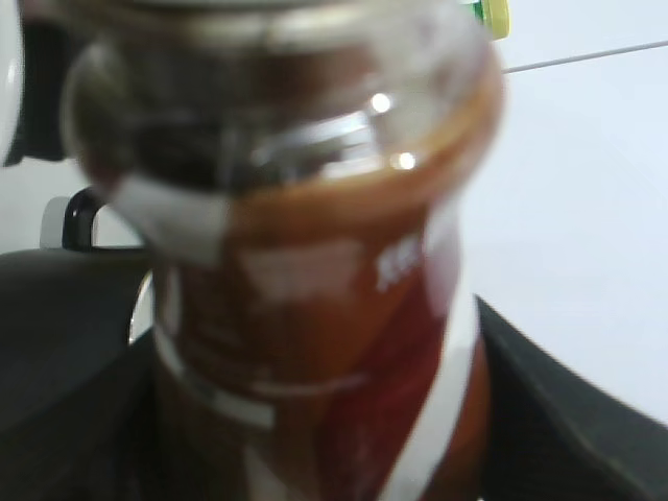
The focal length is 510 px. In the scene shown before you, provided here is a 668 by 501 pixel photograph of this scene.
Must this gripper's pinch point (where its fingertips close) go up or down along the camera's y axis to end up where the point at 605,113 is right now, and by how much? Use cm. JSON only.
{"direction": "up", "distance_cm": 9.5}

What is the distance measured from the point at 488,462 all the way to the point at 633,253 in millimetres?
252

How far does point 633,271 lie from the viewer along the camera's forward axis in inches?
11.85

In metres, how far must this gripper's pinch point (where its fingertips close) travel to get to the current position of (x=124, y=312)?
0.084

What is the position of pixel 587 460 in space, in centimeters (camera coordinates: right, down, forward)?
(3.0, 2.7, 6.2)

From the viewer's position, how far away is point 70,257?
18.9cm

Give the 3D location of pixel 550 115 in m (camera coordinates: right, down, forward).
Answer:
(0.128, -0.070, 0.309)

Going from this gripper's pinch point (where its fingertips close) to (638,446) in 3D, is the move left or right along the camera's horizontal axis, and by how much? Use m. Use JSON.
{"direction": "right", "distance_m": 0.039}

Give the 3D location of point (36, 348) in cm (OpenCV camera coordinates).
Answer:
(-9.8, 3.8, 16.8)

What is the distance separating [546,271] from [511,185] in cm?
5.7

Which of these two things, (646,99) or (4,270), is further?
(646,99)

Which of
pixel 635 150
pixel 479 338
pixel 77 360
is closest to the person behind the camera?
pixel 479 338

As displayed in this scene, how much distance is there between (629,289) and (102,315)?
0.282 m

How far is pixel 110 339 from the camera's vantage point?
16.8 cm

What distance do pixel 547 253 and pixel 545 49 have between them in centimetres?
12.5

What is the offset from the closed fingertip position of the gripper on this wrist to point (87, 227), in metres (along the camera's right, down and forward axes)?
(-0.106, -0.027, 0.101)

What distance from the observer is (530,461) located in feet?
0.255

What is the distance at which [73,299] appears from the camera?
174 millimetres

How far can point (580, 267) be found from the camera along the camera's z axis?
12.13 inches

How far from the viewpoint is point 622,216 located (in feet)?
0.984

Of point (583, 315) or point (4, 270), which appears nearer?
point (4, 270)

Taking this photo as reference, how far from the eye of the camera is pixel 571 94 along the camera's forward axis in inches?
12.15

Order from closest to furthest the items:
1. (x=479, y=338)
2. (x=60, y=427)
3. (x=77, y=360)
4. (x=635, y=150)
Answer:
(x=60, y=427), (x=479, y=338), (x=77, y=360), (x=635, y=150)

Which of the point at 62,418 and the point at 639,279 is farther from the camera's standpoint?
the point at 639,279

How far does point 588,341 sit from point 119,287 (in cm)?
26.5

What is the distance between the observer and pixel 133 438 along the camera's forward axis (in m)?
0.078

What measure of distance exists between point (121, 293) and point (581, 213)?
25.6 centimetres
